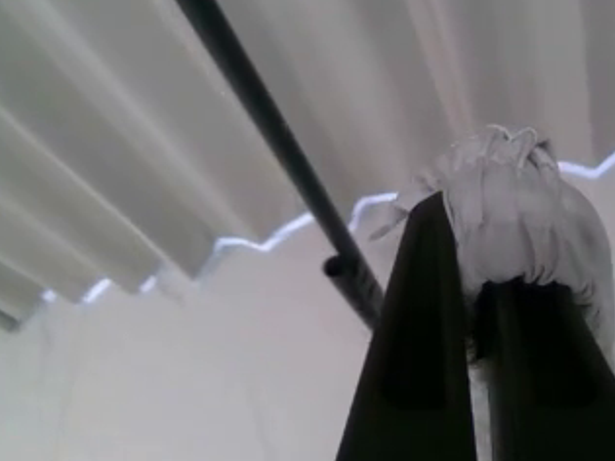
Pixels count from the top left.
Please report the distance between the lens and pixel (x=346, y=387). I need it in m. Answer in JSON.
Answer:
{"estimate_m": 1.34}
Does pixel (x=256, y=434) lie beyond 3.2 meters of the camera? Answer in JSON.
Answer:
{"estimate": false}
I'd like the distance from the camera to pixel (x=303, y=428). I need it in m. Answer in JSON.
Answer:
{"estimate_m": 1.35}
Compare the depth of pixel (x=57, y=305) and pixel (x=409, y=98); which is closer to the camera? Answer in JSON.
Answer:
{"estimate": "pixel (x=409, y=98)"}
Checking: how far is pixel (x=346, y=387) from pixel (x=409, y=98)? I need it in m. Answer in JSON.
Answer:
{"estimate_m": 0.62}
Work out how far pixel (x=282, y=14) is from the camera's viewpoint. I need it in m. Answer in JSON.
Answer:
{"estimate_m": 1.12}
